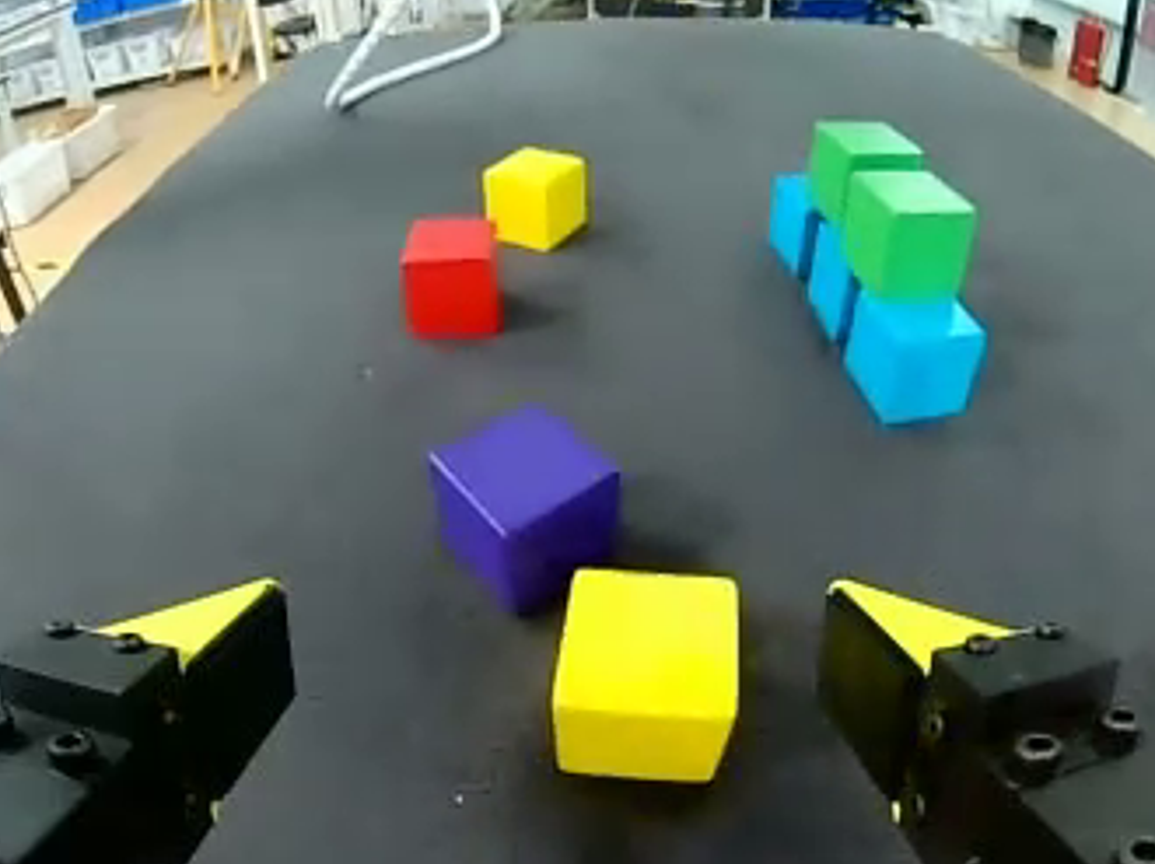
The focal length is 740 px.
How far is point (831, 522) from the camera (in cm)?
17.5
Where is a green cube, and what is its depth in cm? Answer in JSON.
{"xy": [904, 222], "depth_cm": 18.9}
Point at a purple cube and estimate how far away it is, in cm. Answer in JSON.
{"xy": [526, 491], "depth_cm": 14.7}
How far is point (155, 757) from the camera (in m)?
0.061
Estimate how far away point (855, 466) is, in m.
0.191
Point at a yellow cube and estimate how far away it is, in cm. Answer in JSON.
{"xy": [649, 641], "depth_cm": 11.6}
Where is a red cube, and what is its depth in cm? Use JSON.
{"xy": [446, 257], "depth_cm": 23.1}
